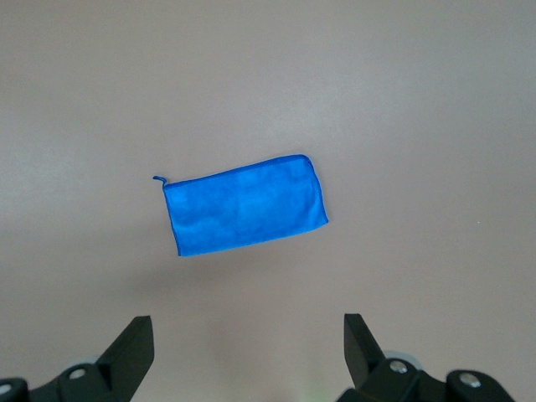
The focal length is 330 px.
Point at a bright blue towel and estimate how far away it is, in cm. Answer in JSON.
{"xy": [269, 200], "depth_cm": 62.9}
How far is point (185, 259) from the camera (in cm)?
64.7
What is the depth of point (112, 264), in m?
0.647
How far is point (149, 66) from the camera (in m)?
0.598
